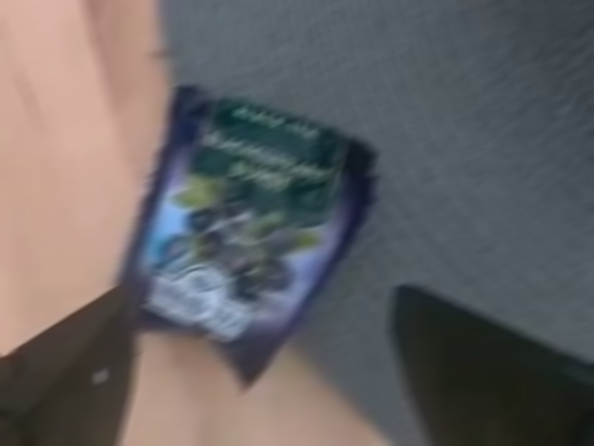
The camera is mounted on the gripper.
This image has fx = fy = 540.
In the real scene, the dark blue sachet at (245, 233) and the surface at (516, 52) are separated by 91 mm, point to point.
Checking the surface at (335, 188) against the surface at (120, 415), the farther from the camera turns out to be the surface at (335, 188).
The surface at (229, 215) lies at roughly 150 mm from the camera.
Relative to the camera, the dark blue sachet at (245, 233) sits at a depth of 147 mm.
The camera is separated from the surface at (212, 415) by 160 mm.
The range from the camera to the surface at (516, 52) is 159 mm.
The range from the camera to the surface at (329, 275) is 145 mm.
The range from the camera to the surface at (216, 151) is 153 mm.
